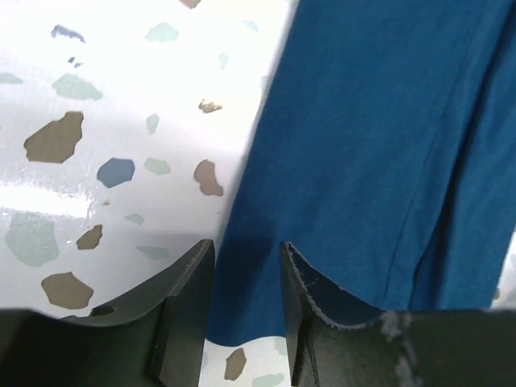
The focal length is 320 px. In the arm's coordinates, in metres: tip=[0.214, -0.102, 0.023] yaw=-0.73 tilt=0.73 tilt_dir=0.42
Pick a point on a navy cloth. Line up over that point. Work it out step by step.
Navy cloth: at (380, 168)
Going straight down, the gripper lands at: (236, 238)
Error right in the picture ≈ 0.088 m
Error up in the picture ≈ 0.033 m
Picture right, in the arm's axes = (cos(yaw), sin(yaw)) = (cos(-0.73), sin(-0.73)) = (0.745, -0.667)
Picture up, in the arm's axes = (-sin(yaw), cos(yaw)) = (0.667, 0.745)
Move = error right · picture right + error up · picture up = 0.088 · (0.745, -0.667) + 0.033 · (0.667, 0.745) = (0.088, -0.034) m
New position = tip + move = (0.214, -0.102) + (0.088, -0.034) = (0.302, -0.136) m
Length of the move = √(0.088² + (-0.034)²) = 0.094 m
Lined up to begin with (within 0.02 m)? 0.094 ≥ 0.02, so no
